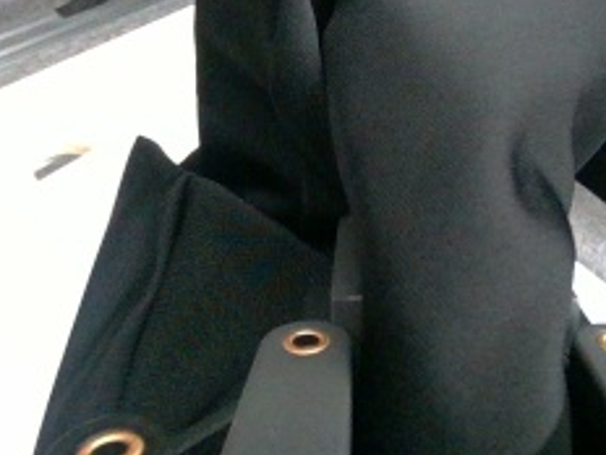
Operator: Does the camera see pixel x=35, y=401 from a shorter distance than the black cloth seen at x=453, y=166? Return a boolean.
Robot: False
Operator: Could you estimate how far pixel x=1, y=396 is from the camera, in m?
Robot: 0.347 metres.
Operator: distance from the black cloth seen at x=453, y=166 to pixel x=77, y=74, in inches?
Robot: 19.2 inches.
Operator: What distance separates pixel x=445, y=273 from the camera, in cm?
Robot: 7.3 centimetres.
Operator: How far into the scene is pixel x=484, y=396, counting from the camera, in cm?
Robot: 6.9 centimetres.
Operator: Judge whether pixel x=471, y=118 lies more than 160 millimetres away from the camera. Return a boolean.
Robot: False
